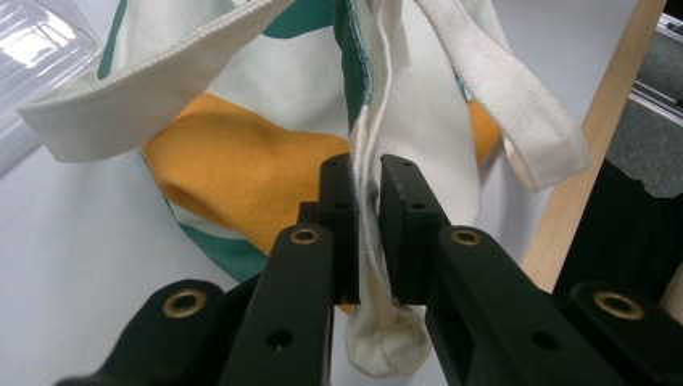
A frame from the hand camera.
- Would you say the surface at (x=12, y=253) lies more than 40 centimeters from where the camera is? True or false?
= False
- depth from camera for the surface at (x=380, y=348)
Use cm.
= 9.5
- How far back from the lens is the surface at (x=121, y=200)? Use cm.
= 20.3
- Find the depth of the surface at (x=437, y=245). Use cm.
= 7.6
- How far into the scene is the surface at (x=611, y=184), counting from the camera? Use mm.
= 351
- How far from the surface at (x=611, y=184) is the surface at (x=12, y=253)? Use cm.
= 48.0
